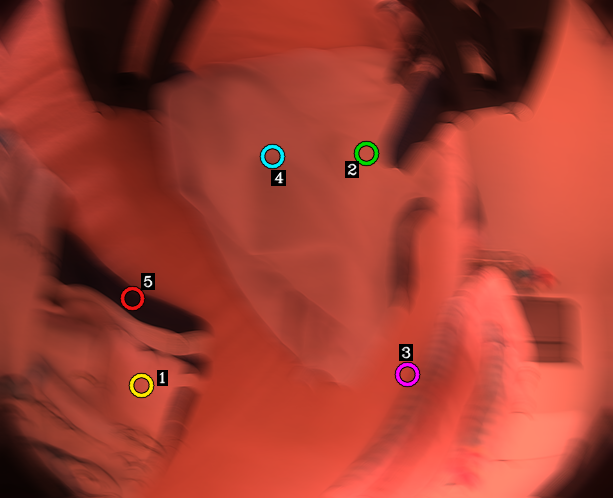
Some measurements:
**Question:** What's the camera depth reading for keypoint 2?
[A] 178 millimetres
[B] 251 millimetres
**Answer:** A

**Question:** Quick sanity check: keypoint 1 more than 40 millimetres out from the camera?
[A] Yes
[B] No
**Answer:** A

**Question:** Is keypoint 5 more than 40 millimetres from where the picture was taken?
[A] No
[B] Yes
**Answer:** B

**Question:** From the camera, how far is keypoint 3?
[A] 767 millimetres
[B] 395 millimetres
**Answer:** B

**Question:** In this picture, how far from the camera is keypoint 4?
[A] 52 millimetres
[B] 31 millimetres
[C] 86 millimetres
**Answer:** C

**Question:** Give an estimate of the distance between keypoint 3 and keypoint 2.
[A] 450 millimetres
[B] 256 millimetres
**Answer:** A

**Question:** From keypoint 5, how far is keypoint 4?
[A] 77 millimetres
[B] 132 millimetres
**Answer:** A

